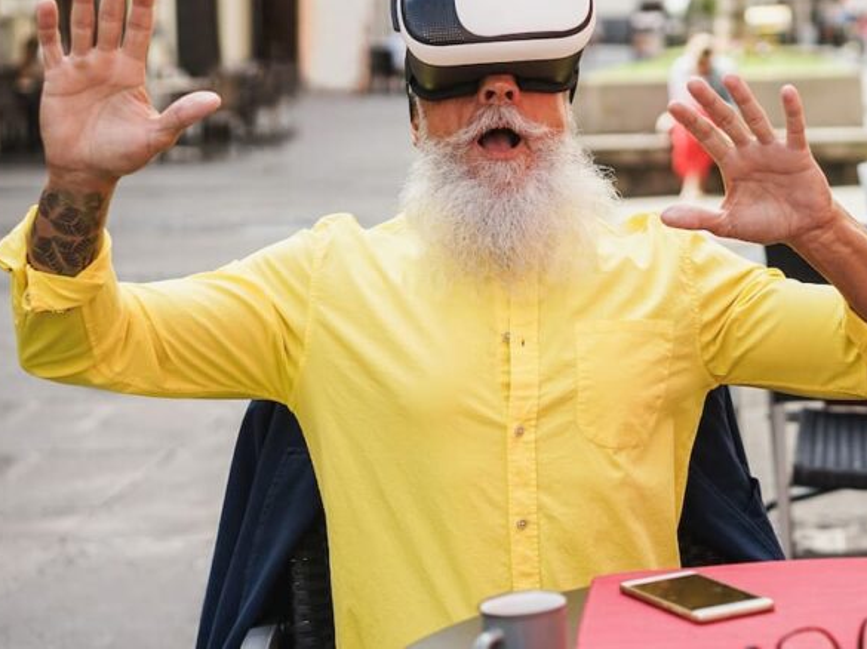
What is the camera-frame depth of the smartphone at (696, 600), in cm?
221.7
